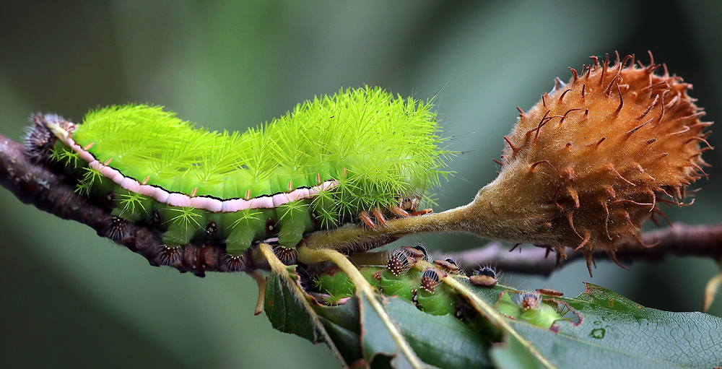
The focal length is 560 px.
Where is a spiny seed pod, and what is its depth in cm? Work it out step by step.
Location: (594, 160)
Endpoints: (479, 234), (689, 97)
Size in the image = √((689 - 479)² + (234 - 97)²) = 251 px
Actual size ≈ 2.6 cm
Distance = focal length · actual size / size in the image = 560 · 2.6 / 251 = 5.8 cm
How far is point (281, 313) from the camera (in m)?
0.060
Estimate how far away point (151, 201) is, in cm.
7.5
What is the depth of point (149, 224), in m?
0.075
